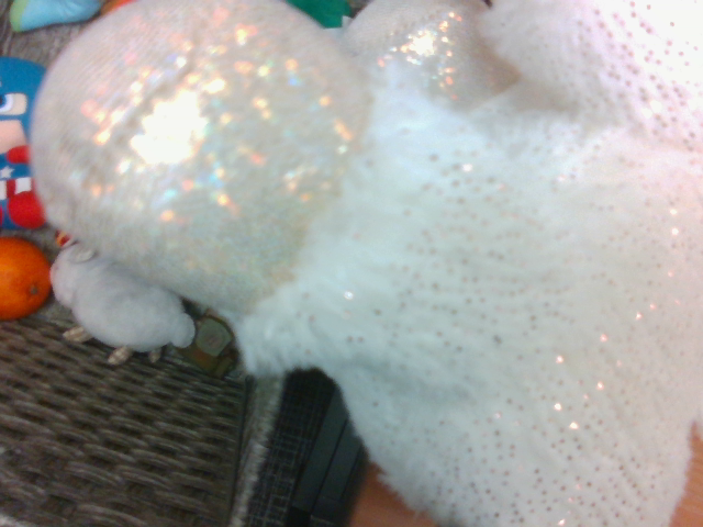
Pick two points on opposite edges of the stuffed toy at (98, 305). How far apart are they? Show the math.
Real size ~ 12.9 cm
Edge pixels: (51, 279), (168, 343)
Size in pixels = sqrt((168 - 51)**2 + (343 - 279)**2) = 133 px
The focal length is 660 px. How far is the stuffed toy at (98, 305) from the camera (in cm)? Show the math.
Depth = focal length * real size / size in pixels = 660 * 12.9 / 133 = 64.0 cm
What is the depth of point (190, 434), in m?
0.499
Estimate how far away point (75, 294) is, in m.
0.607
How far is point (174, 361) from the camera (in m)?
0.651
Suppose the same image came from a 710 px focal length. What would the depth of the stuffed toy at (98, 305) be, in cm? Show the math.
Depth = focal length * real size / size in pixels = 710 * 12.9 / 133 = 68.9 cm
